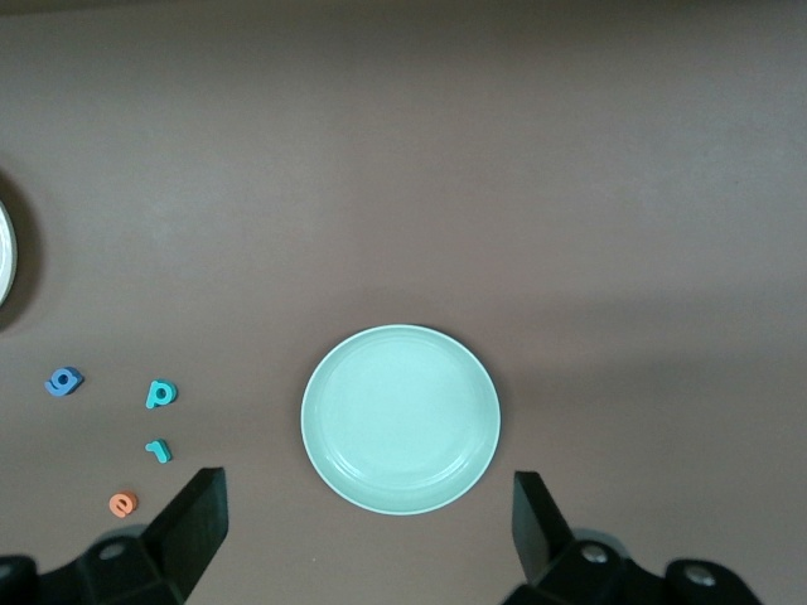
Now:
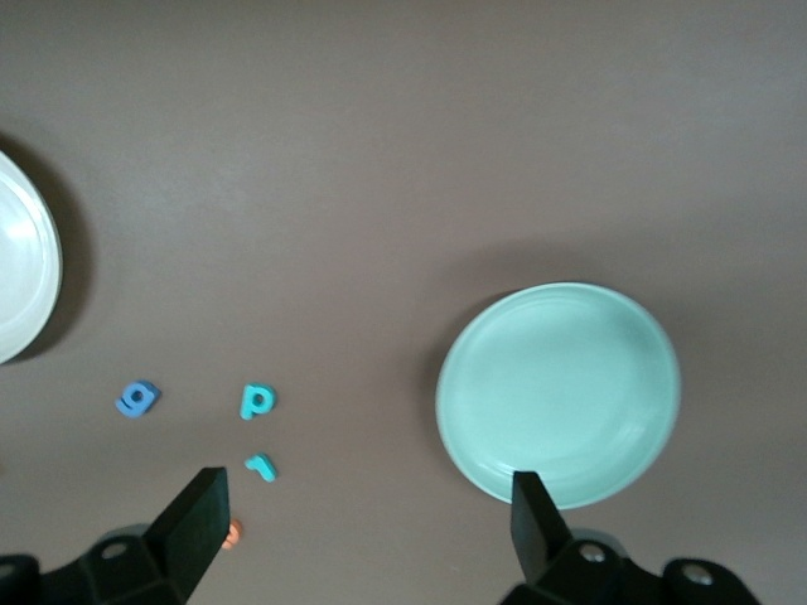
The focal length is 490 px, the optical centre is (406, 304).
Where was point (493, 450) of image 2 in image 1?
[350, 458]
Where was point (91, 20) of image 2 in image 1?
[65, 84]
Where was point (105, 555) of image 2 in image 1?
on the gripper
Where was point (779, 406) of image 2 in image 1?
[594, 449]
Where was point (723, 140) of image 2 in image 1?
[551, 225]
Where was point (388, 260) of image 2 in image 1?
[276, 291]
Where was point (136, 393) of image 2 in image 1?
[63, 377]
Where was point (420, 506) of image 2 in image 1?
[287, 499]
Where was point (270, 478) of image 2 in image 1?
[164, 460]
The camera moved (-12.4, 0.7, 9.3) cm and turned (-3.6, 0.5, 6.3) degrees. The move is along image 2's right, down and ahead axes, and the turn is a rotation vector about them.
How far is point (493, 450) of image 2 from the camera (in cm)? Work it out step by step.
In image 1: (350, 458)
Lens distortion: small
Without the rotation = (350, 458) rotated by (3.6, -0.5, -6.3) degrees = (362, 430)
Disparity in x = 362 - 493 = -131 px
Pixels from centre = 362 - 406 = -44 px
Depth = (focal length × move right - pixels from centre × move ahead) / disparity = (490 × (-12.4) - (-44) × 9.3) / (-131) = (-6076 - (-409.2)) / (-131) = -5666.8 / (-131) = 43.3 cm
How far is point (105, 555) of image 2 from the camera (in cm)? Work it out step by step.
In image 1: it moves with the camera, so can't triangulate
Depth ≈ 10.3 cm
